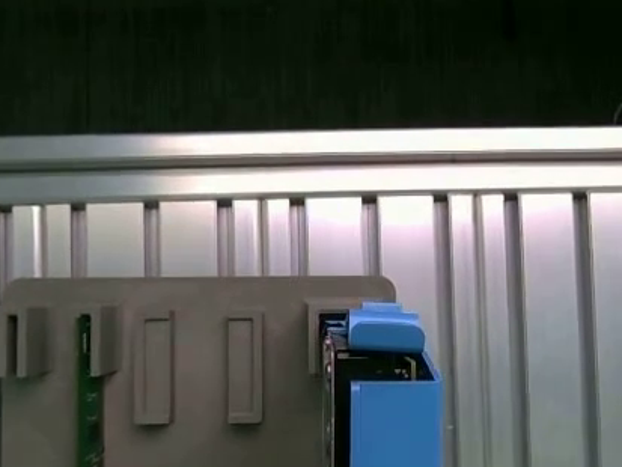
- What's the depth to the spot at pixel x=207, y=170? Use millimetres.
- 333mm
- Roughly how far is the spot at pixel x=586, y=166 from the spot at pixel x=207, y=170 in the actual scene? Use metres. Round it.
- 0.21m
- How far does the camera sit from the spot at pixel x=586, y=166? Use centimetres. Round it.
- 33cm
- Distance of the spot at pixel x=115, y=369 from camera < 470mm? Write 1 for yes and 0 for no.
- 1
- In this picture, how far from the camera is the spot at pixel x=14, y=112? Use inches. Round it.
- 46in
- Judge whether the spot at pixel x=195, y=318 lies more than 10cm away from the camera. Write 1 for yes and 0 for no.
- 1
